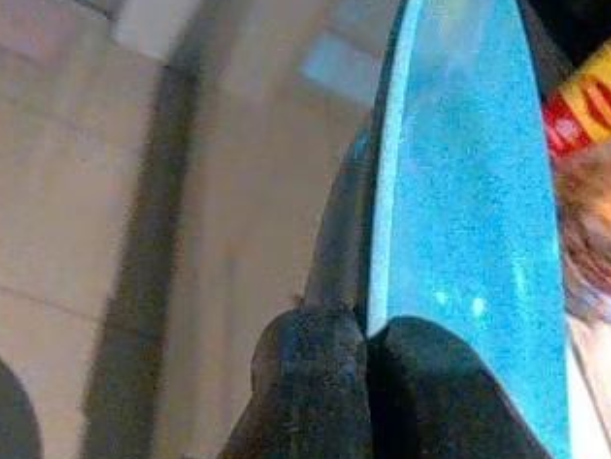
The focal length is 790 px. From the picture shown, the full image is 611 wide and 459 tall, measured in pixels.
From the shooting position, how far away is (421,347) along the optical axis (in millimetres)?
85

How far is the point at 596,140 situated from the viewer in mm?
470

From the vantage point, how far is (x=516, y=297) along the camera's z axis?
252mm

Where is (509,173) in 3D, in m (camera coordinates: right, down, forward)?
(0.065, -0.017, 0.252)

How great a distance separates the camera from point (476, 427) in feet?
0.23

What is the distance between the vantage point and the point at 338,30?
0.98 metres

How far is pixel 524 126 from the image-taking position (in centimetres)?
25.0

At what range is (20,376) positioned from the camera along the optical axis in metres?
1.06

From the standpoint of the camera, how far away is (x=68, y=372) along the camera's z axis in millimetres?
1104

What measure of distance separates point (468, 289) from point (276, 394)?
168 mm

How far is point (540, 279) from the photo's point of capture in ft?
0.84

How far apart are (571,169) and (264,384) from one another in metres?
0.42

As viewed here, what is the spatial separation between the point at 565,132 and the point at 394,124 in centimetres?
39.6

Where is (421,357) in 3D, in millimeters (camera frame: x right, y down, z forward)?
(12, 14, 82)

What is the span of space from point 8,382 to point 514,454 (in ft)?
3.54

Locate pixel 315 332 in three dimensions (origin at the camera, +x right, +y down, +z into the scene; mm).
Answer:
(1, 12, 86)
